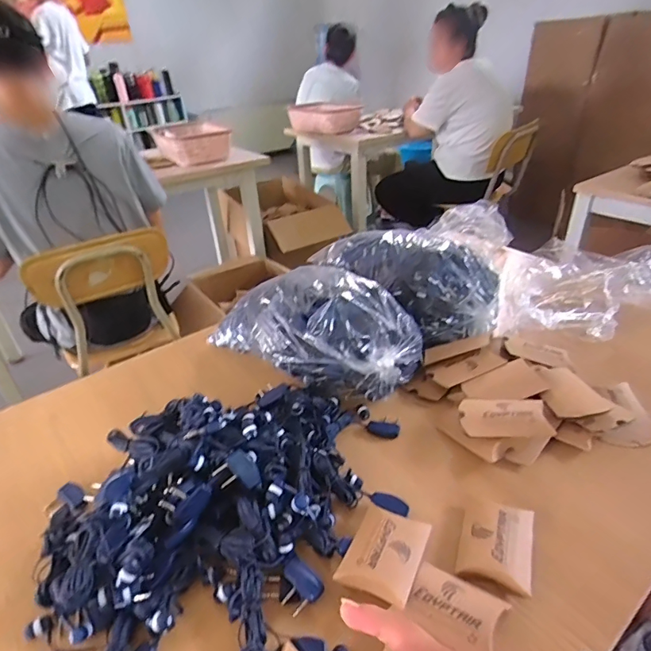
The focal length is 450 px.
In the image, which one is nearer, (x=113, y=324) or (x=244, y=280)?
(x=113, y=324)

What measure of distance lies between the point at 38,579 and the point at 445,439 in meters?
0.39

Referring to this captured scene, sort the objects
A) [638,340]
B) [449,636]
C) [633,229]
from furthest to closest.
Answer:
[633,229]
[638,340]
[449,636]

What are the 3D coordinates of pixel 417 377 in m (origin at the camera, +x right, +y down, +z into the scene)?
(0.114, 0.065, 0.557)

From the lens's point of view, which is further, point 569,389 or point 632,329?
point 632,329

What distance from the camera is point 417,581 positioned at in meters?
0.34

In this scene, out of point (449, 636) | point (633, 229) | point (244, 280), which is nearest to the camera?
point (449, 636)

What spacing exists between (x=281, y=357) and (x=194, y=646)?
287 millimetres

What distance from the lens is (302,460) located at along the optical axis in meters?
0.41

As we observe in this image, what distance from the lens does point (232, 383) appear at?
0.59m

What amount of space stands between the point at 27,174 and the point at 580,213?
1.52m

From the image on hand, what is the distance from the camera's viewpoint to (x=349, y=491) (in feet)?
1.35

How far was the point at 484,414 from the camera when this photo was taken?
0.47 meters

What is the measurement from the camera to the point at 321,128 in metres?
2.27

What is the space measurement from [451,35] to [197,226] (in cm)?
153.8

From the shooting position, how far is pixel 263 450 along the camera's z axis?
404 mm

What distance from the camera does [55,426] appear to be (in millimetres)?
531

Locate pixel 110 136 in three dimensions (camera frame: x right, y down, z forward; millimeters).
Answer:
(-563, -494, 1182)

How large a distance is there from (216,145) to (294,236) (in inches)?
18.67

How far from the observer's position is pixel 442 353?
0.57 meters

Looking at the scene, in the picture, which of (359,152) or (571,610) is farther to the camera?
(359,152)

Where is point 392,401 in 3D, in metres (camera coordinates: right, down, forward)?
(0.082, 0.093, 0.545)

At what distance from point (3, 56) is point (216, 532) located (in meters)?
1.35
